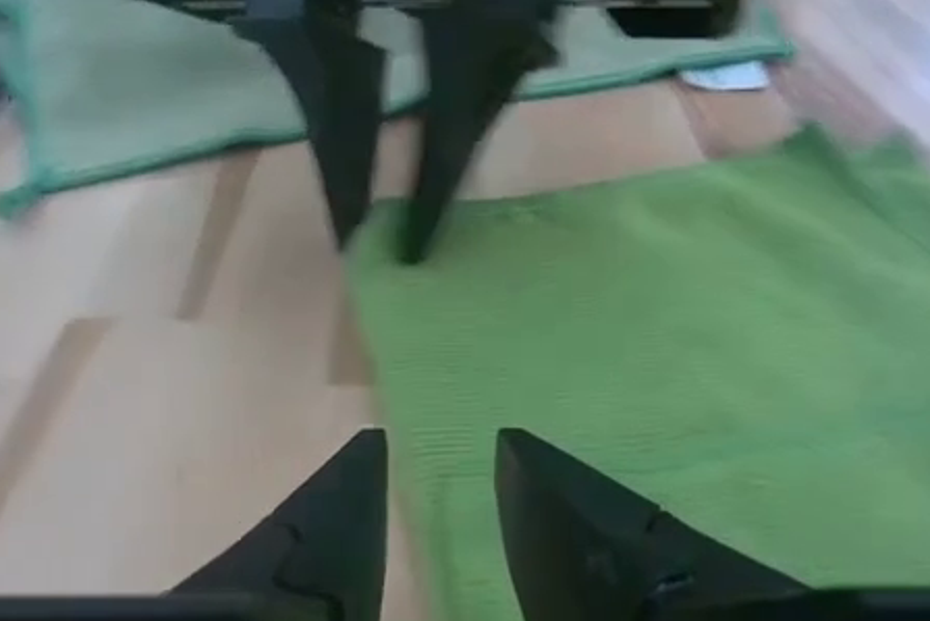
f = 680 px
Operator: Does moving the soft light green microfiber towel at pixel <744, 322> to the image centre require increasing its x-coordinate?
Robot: no
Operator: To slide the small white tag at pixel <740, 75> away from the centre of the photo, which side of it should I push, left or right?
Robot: left
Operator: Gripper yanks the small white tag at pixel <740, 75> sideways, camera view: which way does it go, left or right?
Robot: left
